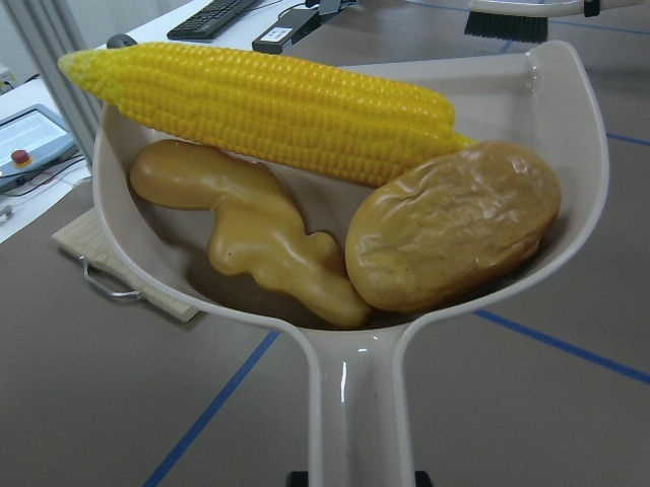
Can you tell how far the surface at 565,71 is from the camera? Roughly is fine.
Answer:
About 22cm
